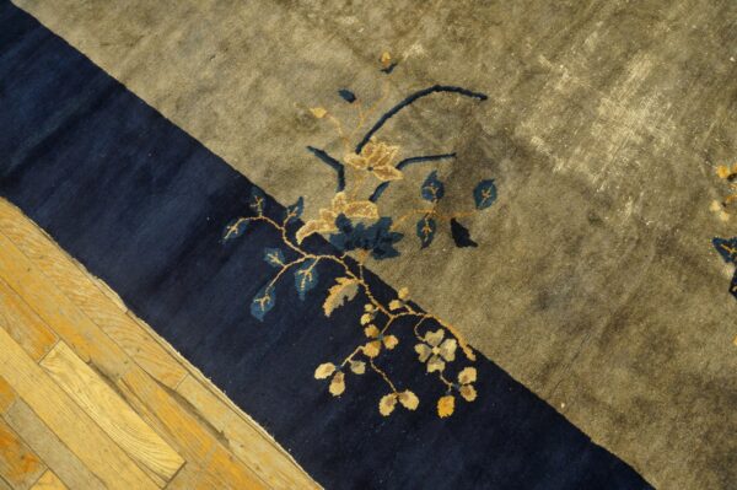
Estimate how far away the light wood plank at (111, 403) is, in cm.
104.3
